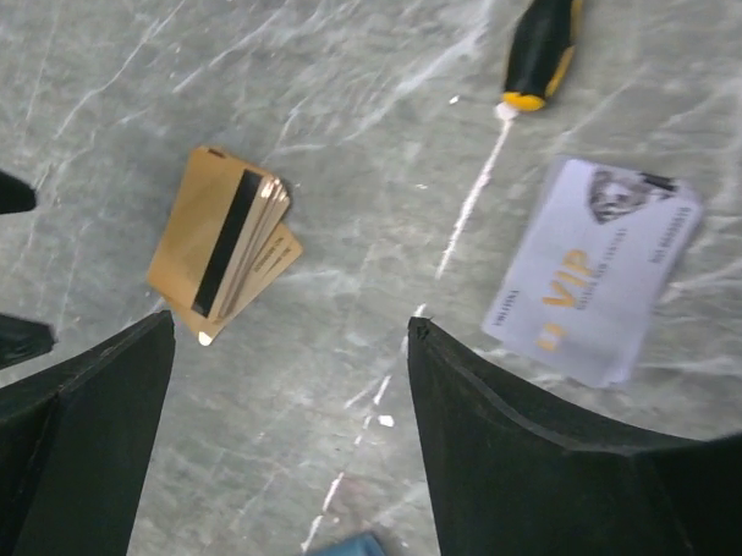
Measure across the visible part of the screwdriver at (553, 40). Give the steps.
True size: about 2.5 cm
Opposite edges: (516, 30), (574, 46)
Size in pixels = sqrt((574 - 516)^2 + (46 - 30)^2) = 60 px
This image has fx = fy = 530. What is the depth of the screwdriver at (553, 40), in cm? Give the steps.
Depth = focal length * true size / size in pixels = 530 * 2.5 / 60 = 22.1 cm
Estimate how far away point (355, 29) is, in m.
0.28
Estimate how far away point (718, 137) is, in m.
0.21
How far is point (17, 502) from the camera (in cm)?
7.0
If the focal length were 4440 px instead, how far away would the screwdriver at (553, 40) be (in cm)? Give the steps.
Depth = focal length * true size / size in pixels = 4440 * 2.5 / 60 = 185.0 cm
